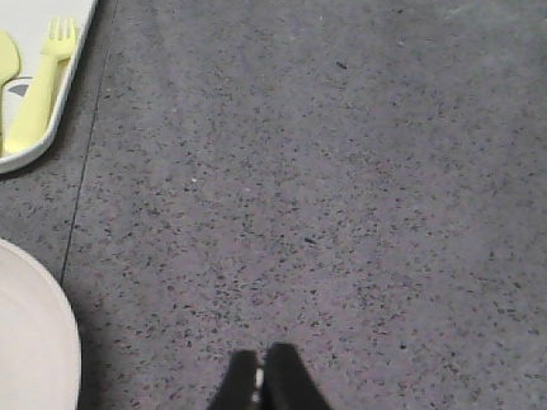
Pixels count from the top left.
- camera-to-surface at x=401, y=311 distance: 289 mm
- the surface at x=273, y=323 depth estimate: 284 mm
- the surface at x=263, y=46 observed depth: 478 mm
